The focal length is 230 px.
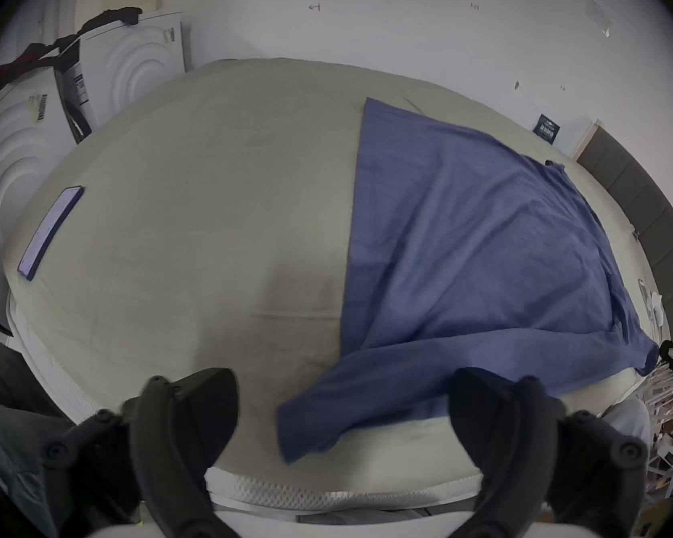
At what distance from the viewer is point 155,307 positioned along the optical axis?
0.128m

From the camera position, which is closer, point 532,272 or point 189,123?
point 532,272

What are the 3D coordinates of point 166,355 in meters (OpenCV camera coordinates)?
(-0.110, 0.056, 0.115)

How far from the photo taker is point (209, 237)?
0.160 metres

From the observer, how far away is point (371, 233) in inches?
7.05

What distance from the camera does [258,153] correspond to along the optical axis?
0.221 m

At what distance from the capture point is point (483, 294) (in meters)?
0.162

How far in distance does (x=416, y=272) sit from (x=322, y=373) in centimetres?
9.7

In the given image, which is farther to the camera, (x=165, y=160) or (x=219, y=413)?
(x=165, y=160)

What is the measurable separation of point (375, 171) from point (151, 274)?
0.746 ft

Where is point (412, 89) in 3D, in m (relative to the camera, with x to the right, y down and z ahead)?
(0.216, -0.519, 0.501)

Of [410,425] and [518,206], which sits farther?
[518,206]

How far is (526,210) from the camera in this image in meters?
0.230

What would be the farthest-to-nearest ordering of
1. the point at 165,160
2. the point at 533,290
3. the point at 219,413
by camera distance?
1. the point at 165,160
2. the point at 533,290
3. the point at 219,413

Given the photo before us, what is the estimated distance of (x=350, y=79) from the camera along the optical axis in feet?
1.492

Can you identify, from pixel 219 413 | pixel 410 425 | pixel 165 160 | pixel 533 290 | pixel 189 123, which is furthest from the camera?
pixel 189 123

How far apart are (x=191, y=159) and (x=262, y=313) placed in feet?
0.683

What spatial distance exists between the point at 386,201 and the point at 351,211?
0.123 feet

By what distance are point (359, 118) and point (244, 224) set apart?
0.254 m

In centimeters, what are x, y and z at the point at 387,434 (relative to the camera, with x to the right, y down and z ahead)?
(3.1, 10.2, 11.5)

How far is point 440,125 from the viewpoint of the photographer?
0.326 meters

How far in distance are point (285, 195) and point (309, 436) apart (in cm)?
17.9

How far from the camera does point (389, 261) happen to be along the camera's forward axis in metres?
0.167
